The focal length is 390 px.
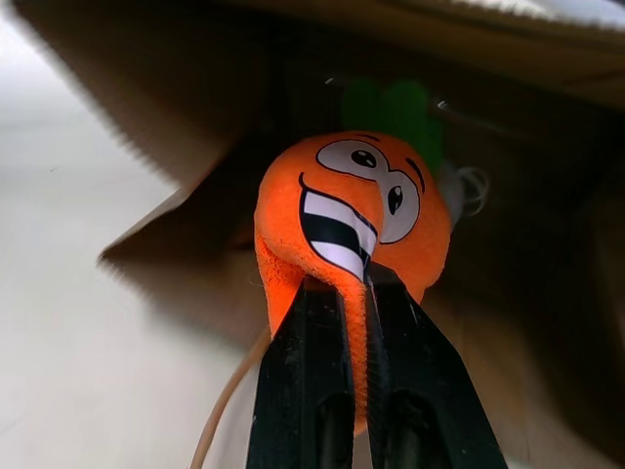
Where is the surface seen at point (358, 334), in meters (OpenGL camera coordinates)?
(0.010, -0.019, -0.074)

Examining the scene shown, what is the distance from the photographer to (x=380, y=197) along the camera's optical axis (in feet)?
0.340

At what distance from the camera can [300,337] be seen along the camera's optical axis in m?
0.068

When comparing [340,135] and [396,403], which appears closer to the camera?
[396,403]

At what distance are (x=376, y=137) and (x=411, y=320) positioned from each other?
3.12 inches

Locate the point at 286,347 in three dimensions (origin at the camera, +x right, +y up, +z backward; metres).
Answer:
(-0.004, -0.020, -0.068)

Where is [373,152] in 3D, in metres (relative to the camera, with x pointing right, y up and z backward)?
(0.020, 0.025, -0.118)

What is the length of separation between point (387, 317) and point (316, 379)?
1.8 centimetres

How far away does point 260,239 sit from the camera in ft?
0.338

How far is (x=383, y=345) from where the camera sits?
6.6 centimetres

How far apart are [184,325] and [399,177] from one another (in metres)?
0.098

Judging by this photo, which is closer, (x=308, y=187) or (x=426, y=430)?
(x=426, y=430)

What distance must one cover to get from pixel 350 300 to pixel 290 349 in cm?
1.6

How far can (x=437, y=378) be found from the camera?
0.062 m

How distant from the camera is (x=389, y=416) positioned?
0.200 feet

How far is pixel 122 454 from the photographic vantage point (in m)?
0.124

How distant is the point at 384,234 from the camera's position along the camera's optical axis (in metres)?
0.105

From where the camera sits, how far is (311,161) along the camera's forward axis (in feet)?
0.342

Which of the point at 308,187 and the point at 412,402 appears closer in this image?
the point at 412,402

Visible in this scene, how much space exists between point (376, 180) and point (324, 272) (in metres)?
0.039

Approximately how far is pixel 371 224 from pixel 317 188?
1.6 centimetres
